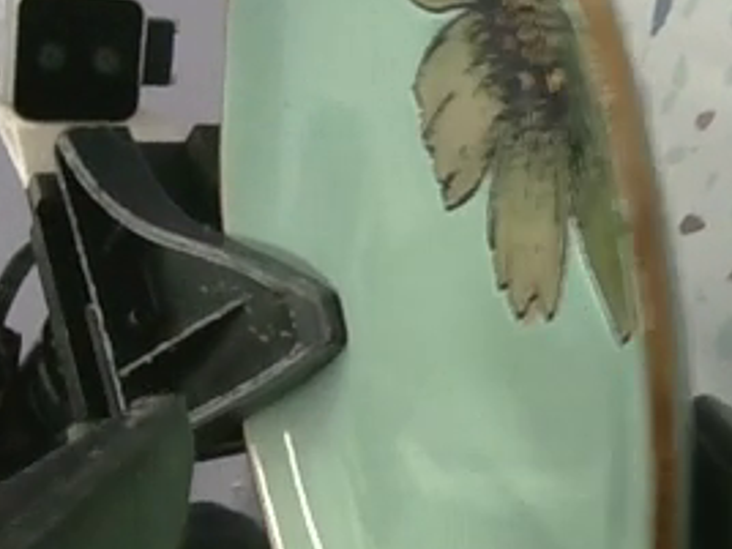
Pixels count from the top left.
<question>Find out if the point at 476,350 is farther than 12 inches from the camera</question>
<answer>no</answer>
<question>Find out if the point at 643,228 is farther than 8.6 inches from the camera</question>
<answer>no</answer>
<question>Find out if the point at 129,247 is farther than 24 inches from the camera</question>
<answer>no</answer>
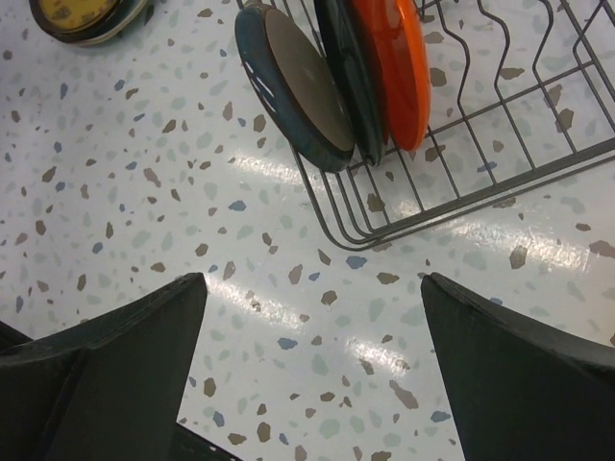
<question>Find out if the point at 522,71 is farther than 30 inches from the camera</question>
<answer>no</answer>
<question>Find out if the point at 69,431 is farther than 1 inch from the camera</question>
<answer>yes</answer>
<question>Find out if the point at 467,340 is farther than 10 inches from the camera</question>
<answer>no</answer>
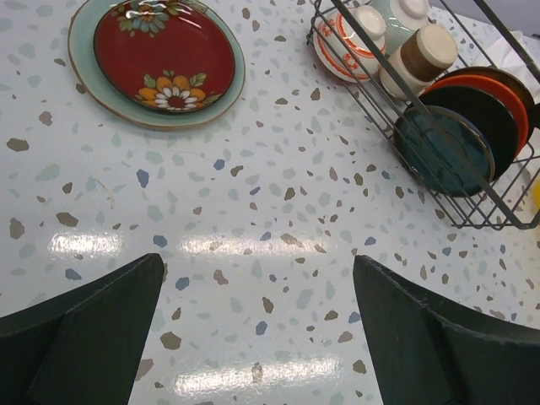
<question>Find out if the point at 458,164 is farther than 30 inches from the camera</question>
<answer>no</answer>
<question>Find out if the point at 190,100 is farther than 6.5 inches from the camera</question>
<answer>yes</answer>
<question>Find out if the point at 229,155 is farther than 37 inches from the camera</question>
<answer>no</answer>
